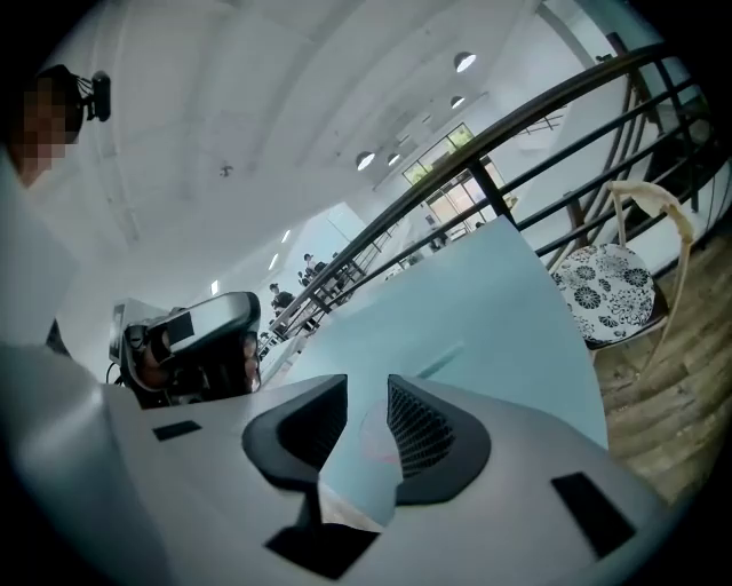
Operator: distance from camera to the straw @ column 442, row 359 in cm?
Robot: ~31.5 cm
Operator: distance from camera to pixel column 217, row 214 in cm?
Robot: ~234.2 cm
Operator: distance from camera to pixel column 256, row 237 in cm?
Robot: ~304.6 cm
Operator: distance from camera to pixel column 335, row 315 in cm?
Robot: ~122.4 cm
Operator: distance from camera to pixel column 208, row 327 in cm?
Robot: ~10.7 cm
